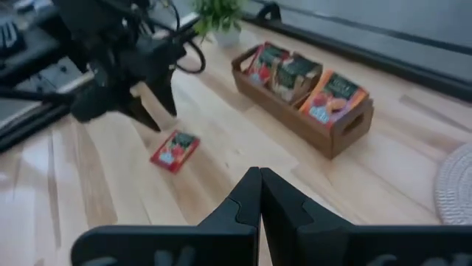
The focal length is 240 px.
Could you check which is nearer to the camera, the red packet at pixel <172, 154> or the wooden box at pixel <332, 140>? That's the wooden box.
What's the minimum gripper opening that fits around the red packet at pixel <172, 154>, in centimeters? The red packet at pixel <172, 154>: about 7.5 centimeters.
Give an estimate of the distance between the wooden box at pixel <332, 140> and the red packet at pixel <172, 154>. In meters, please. I get 0.261 meters.
